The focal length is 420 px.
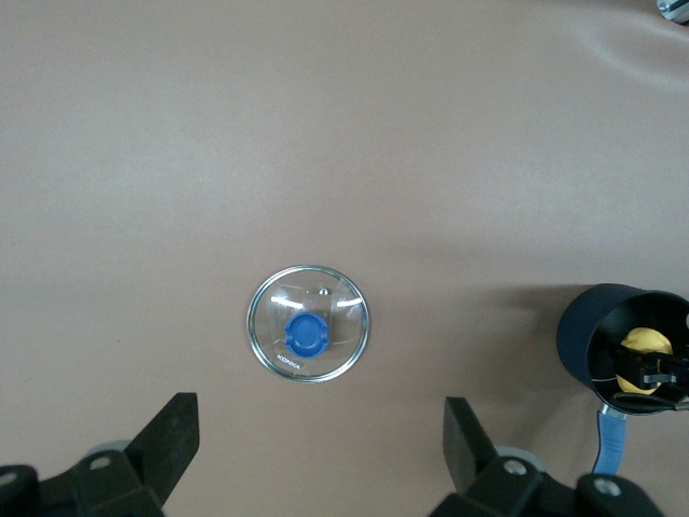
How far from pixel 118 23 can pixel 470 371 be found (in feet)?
2.211

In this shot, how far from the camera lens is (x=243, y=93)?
0.550m

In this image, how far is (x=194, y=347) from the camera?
1.941 feet

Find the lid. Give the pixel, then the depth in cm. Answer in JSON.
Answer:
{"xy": [307, 323], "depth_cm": 53.5}

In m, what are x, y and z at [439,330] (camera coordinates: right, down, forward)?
(0.134, 0.097, 0.608)

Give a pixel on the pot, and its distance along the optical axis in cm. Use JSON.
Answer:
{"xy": [586, 330], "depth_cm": 54.9}

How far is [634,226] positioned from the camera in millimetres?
603

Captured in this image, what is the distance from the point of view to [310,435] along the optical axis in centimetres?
61.8

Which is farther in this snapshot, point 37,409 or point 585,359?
point 37,409

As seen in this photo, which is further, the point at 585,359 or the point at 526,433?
the point at 526,433

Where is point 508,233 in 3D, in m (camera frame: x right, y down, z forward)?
(0.230, -0.043, 0.595)

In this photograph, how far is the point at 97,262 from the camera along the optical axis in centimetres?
56.9

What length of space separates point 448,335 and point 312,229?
24.9cm

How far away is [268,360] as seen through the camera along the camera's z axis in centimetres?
59.8

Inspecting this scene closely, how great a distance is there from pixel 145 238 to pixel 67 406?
27.1 cm

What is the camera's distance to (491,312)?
608mm

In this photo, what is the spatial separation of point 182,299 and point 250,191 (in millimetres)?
180

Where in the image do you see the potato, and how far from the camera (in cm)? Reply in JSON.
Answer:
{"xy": [644, 345], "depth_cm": 52.5}

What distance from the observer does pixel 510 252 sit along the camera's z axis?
59.8cm
